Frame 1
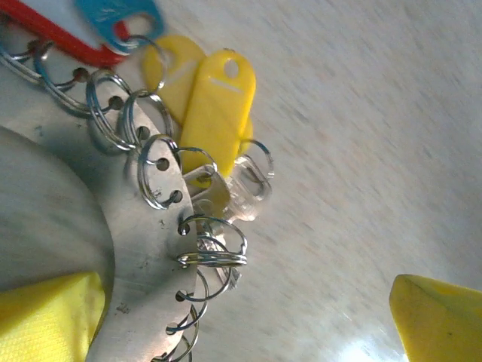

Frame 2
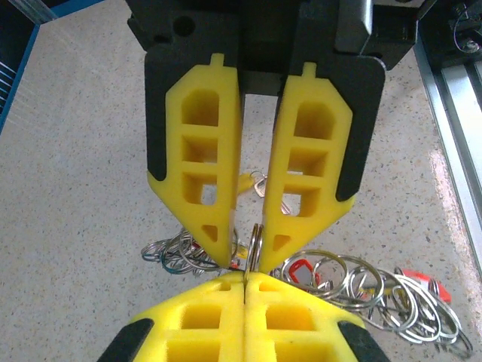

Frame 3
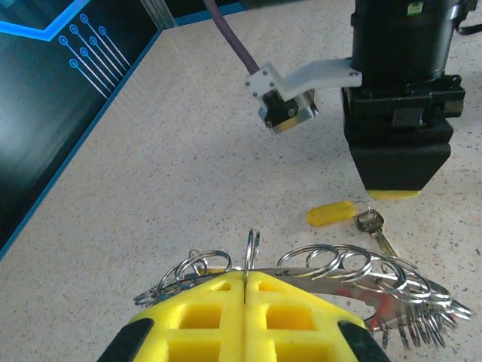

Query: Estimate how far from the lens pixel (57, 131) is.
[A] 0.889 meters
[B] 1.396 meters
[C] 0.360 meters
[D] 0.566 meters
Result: [D] 0.566 meters
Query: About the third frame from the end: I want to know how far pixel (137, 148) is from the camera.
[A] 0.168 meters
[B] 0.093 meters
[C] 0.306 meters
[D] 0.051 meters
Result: [B] 0.093 meters
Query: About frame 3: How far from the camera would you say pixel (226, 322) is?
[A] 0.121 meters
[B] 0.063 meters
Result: [B] 0.063 meters
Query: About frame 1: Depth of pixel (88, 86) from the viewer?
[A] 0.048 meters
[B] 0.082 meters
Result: [B] 0.082 meters
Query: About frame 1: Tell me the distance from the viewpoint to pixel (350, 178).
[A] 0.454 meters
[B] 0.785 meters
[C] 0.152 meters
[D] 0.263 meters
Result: [C] 0.152 meters
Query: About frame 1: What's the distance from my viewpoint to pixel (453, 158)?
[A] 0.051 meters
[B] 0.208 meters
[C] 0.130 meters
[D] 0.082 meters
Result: [B] 0.208 meters
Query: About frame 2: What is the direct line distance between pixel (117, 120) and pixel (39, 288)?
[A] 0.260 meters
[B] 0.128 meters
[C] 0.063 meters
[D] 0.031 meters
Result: [A] 0.260 meters
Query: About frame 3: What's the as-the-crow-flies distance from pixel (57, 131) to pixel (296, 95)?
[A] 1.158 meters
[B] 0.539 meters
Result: [B] 0.539 meters
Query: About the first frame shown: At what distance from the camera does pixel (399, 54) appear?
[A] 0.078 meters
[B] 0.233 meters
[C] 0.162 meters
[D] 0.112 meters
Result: [C] 0.162 meters
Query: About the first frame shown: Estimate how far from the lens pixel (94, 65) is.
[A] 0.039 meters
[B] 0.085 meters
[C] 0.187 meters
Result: [B] 0.085 meters
